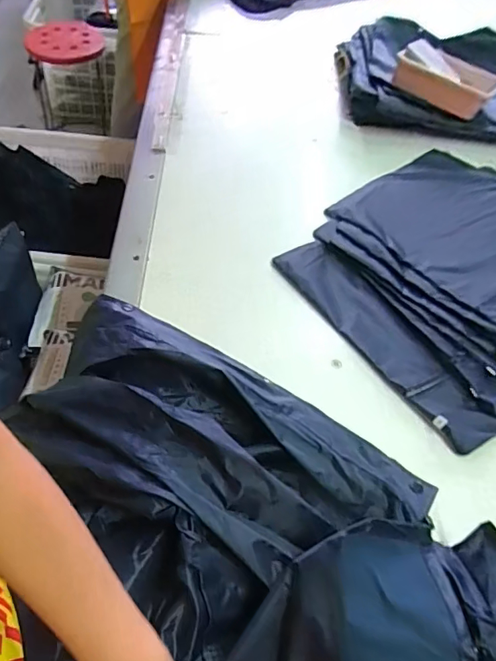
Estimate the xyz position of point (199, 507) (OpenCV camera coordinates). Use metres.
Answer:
(-0.045, 0.158, 0.413)

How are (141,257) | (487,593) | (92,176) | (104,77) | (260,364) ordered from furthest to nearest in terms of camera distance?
(104,77)
(92,176)
(141,257)
(260,364)
(487,593)

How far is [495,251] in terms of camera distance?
79.1cm

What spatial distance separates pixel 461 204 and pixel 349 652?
2.261 ft

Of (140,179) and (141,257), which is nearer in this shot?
(141,257)

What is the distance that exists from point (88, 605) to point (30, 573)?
0.150 feet

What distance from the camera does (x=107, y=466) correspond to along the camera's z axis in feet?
1.38

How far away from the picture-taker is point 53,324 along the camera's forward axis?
1090 mm

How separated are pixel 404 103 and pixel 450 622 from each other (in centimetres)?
83.4

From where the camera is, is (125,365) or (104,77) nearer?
(125,365)

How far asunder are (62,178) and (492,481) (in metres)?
1.55

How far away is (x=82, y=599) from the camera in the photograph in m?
0.30

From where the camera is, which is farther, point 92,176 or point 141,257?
point 92,176

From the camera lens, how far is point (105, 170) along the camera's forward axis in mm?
1739

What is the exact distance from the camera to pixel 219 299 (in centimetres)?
66.7

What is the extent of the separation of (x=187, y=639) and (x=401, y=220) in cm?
65.1

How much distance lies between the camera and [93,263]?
1.22 metres

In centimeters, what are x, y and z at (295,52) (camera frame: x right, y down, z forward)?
(8.6, -63.4, 130.7)

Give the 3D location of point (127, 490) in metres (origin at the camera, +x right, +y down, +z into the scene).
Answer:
(-0.110, 0.145, 0.410)

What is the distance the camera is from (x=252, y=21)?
122.7cm

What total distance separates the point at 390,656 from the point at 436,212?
2.108 ft

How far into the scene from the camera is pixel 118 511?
1.480 feet

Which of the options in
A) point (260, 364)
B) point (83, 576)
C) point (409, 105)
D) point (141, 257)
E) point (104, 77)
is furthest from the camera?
point (104, 77)
